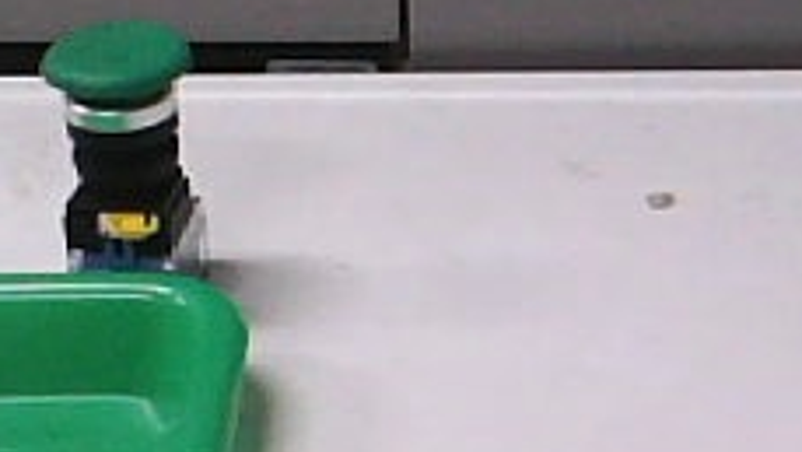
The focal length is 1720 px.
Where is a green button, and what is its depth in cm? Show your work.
Pixel: (124, 61)
Edges: (43, 63), (187, 63)
Span in pixels = 187 − 43 = 144 px
Physical span ≈ 3.6 cm
Distance from the camera = focal length × physical span / span in pixels = 1720 × 3.6 / 144 = 43.0 cm
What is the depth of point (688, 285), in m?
0.481
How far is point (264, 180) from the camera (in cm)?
53.9
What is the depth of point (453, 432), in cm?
42.5
